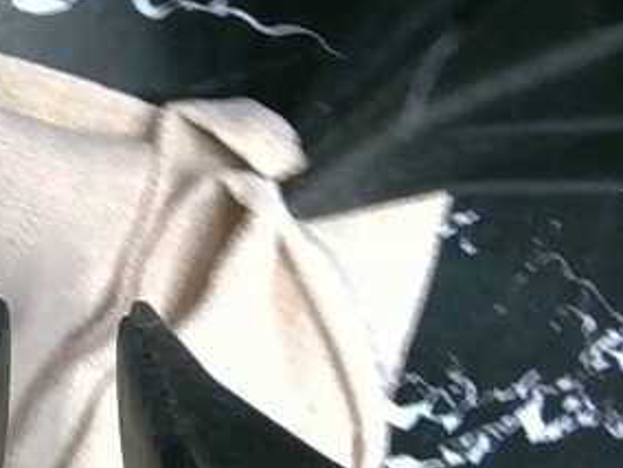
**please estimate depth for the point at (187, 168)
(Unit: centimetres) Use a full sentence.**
The range from the camera to the point at (187, 168) is 18.3 cm.

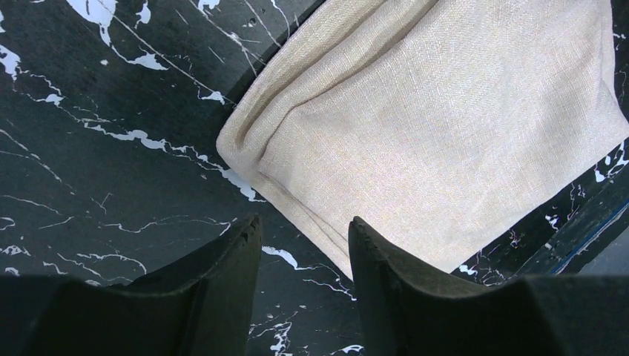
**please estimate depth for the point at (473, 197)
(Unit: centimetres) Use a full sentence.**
The range from the camera to the point at (473, 197) is 26.8 cm.

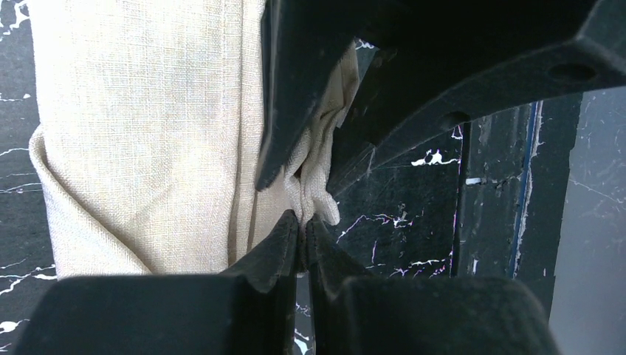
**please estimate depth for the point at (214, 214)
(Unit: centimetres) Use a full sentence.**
The range from the camera to the point at (214, 214) is 16.5 cm.

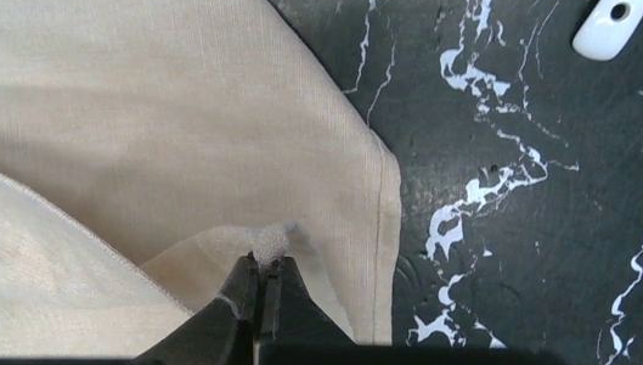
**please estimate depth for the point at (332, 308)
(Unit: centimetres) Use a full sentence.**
The range from the camera to the point at (332, 308) is 24.5 cm.

